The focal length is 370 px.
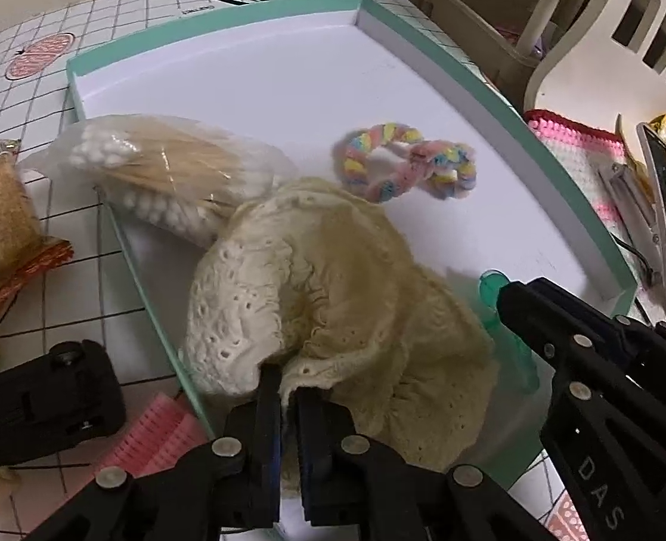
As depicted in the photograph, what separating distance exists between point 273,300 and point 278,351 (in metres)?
0.015

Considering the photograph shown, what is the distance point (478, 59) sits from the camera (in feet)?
1.207

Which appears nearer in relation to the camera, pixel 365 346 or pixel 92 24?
pixel 365 346

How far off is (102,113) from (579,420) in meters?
0.252

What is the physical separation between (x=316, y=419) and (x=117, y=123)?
0.109 metres

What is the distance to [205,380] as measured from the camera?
9.9cm

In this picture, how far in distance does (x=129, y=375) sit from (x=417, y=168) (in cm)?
14.7

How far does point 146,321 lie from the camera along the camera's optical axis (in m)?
0.130

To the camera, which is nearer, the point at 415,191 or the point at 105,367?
the point at 105,367

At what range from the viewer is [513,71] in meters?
0.323

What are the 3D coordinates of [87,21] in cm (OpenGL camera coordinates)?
(-21.2, 23.4, -22.1)

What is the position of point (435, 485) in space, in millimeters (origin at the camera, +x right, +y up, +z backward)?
(25, -48, -71)

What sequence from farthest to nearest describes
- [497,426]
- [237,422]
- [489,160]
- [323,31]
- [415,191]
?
[323,31] > [489,160] > [415,191] > [497,426] > [237,422]

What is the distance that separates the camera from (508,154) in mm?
212

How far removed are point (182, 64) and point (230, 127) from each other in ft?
0.246

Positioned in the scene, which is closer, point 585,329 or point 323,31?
point 585,329

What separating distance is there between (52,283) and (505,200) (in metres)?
0.243

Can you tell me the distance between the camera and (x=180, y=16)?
0.772 feet

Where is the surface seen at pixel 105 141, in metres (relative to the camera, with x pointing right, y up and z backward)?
(-0.070, 0.042, -0.095)

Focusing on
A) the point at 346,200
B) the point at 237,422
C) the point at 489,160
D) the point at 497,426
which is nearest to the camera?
the point at 237,422

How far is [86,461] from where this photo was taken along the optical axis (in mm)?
99

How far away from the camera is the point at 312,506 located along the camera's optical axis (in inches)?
2.55

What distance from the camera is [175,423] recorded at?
0.111 metres
